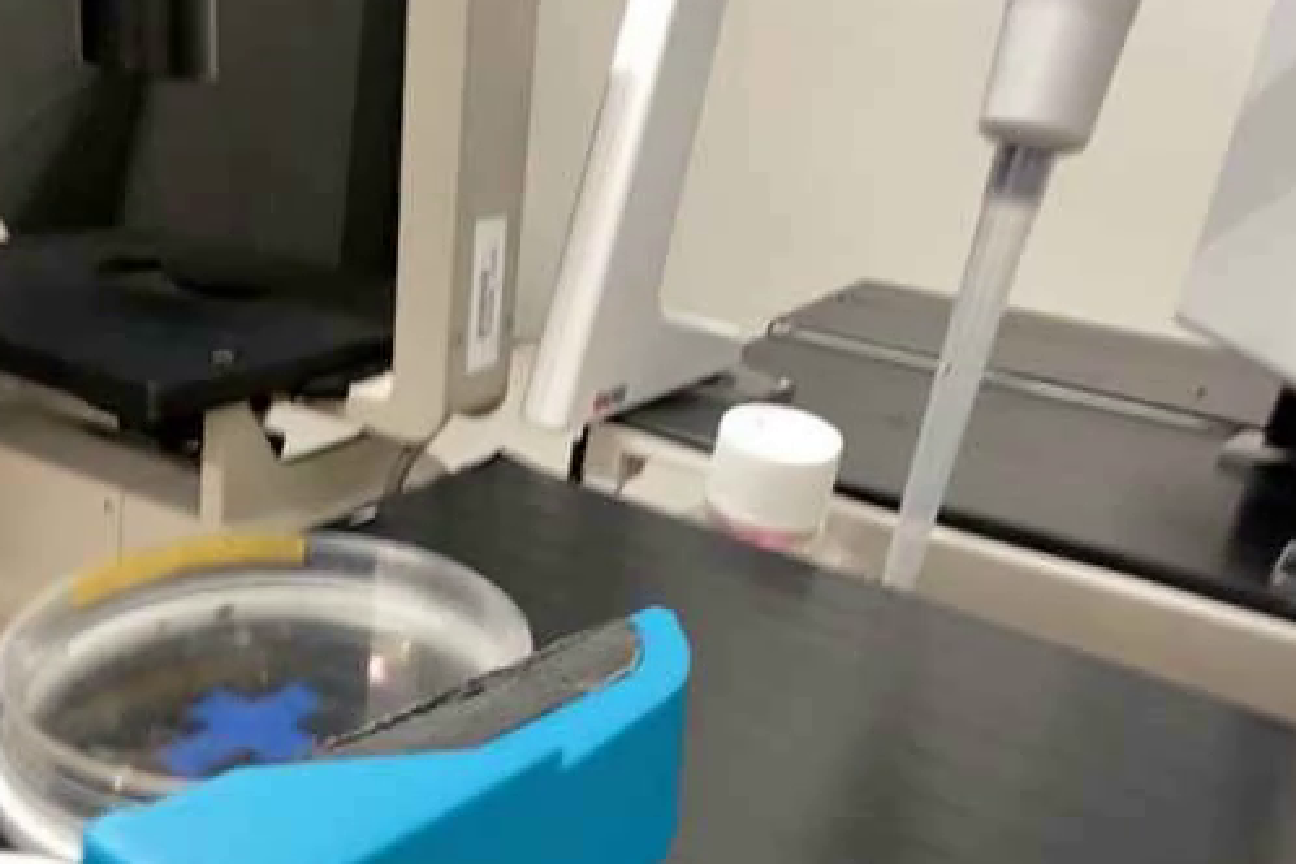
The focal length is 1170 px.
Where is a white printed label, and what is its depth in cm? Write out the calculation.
Location: (485, 347)
Endpoints: (483, 371), (491, 218)
Size in the image = sqrt((491 - 483)^2 + (371 - 218)^2) = 153 px
Physical size: about 5.6 cm
Distance from the camera = focal length * physical size / size in the image = 1170 * 5.6 / 153 = 42.8 cm
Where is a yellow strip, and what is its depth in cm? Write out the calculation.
Location: (217, 550)
Endpoints: (74, 586), (303, 540)
Size in the image = sqrt((303 - 74)^2 + (586 - 540)^2) = 234 px
Physical size: about 4.8 cm
Distance from the camera = focal length * physical size / size in the image = 1170 * 4.8 / 234 = 24.0 cm
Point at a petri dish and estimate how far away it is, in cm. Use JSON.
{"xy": [183, 664], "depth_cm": 23.9}
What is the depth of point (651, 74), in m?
0.43
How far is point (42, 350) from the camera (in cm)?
39.5
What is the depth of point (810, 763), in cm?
26.9
